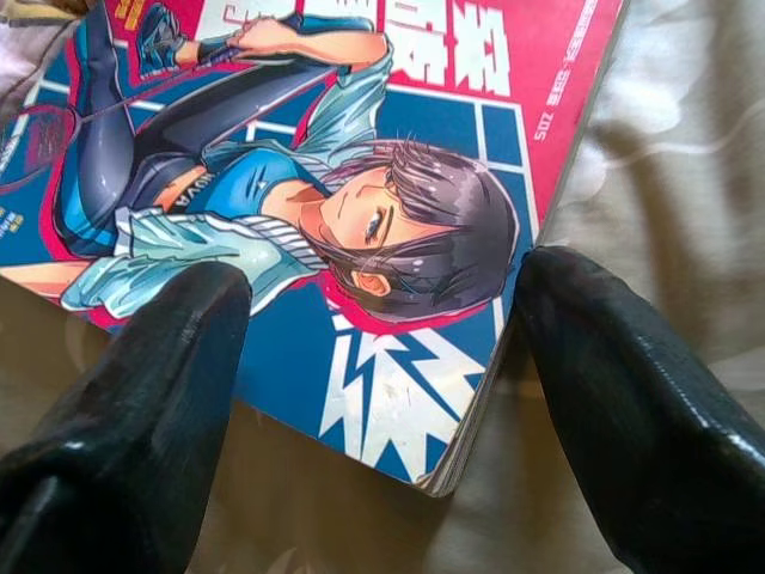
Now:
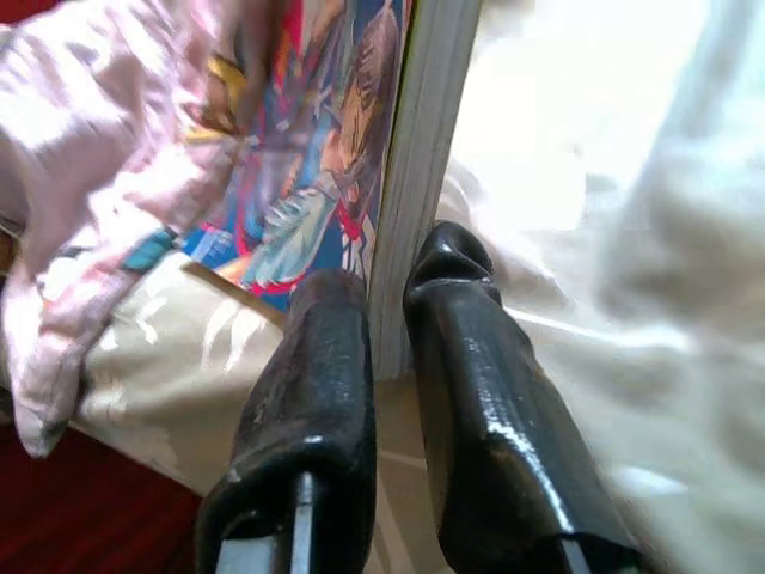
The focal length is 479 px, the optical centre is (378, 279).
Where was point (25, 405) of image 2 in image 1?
out of view
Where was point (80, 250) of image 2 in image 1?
out of view
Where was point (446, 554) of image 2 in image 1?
on the gripper
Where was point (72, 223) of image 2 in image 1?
out of view
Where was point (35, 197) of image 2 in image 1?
out of view
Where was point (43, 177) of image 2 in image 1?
out of view
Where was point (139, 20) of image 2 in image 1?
out of view
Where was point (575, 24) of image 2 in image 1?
out of view
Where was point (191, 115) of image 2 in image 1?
out of view
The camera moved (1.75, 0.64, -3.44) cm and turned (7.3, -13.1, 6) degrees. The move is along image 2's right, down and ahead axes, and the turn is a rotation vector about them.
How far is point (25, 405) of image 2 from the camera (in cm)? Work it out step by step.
Match in image 1: out of view, so can't triangulate
Depth ≈ 26.8 cm
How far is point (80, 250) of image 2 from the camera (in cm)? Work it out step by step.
Match in image 1: out of view, so can't triangulate
Depth ≈ 29.2 cm
